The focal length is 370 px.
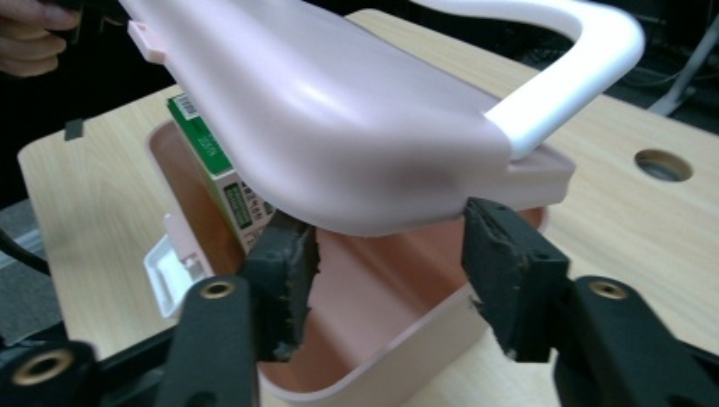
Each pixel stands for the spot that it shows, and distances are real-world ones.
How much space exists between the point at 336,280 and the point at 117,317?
178mm

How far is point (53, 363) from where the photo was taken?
5.4cm

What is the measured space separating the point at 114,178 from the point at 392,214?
0.431m

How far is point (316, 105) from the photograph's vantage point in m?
0.079

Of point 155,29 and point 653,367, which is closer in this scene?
point 653,367

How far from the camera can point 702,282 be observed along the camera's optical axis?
282mm

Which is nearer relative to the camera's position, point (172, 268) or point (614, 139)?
point (172, 268)

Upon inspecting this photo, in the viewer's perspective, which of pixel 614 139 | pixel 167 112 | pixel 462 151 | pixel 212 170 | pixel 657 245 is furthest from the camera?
pixel 167 112

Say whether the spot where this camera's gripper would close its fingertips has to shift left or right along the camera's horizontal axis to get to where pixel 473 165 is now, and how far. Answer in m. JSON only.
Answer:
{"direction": "right", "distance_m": 0.021}

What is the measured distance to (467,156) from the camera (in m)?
0.093

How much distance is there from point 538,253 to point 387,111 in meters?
0.042

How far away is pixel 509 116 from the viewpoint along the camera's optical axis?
0.384 ft

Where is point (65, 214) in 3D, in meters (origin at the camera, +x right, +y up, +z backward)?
(-0.303, -0.012, -0.378)

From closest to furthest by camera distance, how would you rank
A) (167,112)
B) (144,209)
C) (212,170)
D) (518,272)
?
(518,272), (212,170), (144,209), (167,112)

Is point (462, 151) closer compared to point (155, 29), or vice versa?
point (462, 151)

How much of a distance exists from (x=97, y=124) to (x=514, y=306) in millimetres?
578

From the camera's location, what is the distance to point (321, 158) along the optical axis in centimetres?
7.9

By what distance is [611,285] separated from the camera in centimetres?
6.7

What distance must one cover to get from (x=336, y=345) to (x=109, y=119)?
0.450 meters

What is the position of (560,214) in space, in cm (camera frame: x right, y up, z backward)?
(18.4, -1.1, -33.6)

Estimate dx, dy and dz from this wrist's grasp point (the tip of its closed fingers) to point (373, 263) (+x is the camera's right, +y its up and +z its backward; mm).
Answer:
(4, -45, -199)

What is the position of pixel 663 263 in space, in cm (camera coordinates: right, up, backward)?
(24.6, -4.9, -29.6)

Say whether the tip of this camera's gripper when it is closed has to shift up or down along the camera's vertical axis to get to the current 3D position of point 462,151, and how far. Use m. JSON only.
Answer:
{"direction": "up", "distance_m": 0.019}

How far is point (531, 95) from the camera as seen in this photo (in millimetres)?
125

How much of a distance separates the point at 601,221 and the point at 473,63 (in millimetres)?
301

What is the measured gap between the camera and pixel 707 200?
1.100 ft

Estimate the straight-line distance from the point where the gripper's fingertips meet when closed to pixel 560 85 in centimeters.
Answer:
8.0
